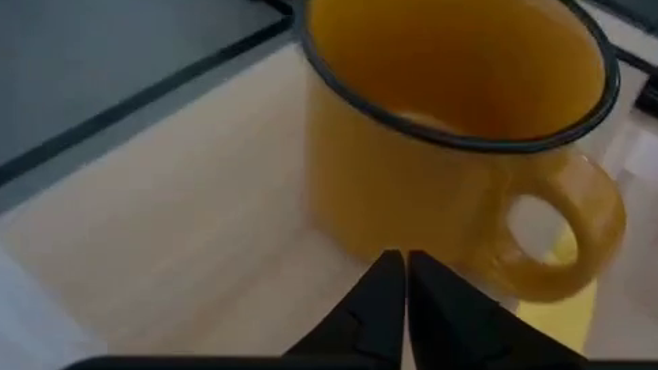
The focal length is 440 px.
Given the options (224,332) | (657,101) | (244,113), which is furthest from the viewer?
(657,101)

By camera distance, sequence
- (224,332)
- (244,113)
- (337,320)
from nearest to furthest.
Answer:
(337,320)
(224,332)
(244,113)

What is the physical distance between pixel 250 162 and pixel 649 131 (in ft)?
1.631

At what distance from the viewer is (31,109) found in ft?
5.011

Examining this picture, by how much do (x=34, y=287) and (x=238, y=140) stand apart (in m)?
0.106

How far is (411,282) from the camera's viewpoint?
3.59 inches

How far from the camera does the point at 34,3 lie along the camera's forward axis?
1.867 m

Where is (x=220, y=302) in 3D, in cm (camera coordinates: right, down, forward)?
(-4.3, 4.7, 17.9)

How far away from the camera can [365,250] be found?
18.7 cm

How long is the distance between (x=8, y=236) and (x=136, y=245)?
0.050 m

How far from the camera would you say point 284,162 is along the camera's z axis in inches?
8.87

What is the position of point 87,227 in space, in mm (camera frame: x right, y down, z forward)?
(-102, 18, 196)

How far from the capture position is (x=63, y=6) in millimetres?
1871

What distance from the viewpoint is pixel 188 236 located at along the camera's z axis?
0.196 metres

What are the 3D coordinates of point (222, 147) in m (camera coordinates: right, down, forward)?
(-0.053, -0.019, 0.228)

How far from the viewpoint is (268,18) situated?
1949mm

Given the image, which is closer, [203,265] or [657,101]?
[203,265]

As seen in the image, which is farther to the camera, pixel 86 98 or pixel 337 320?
pixel 86 98

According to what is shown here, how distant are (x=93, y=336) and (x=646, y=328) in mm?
393

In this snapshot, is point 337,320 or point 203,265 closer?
point 337,320

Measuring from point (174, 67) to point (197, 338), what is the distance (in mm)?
1700

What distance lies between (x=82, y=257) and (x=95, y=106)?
1.559 m

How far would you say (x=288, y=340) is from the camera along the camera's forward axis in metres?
0.171
